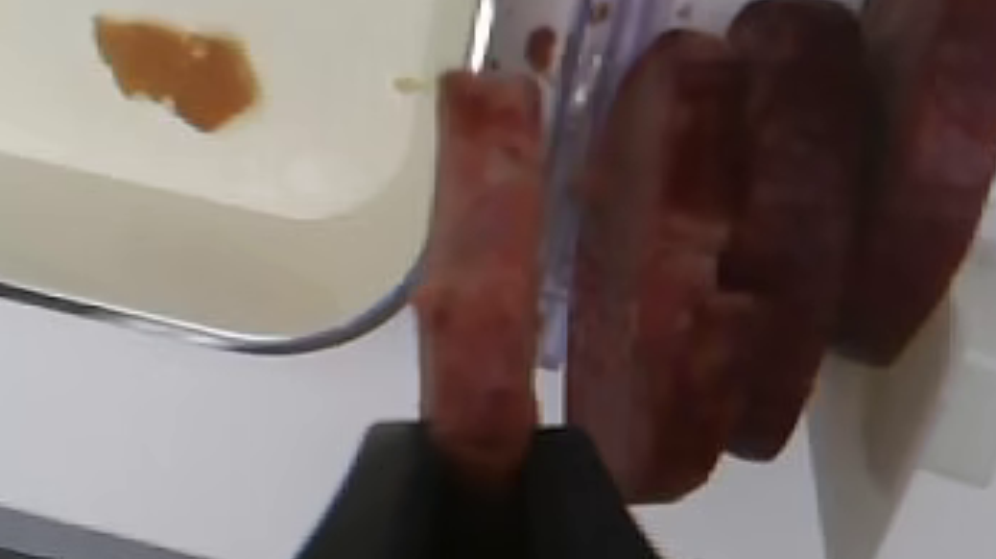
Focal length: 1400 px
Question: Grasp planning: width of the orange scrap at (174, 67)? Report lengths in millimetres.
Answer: 12 millimetres

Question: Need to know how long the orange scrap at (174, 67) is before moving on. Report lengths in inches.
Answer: 1.0 inches

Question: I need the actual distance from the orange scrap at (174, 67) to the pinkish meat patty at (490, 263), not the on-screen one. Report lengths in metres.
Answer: 0.109 metres

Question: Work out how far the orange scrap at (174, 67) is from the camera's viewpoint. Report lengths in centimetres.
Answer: 21.2 centimetres

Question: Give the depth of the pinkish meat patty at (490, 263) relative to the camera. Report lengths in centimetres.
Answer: 11.6 centimetres

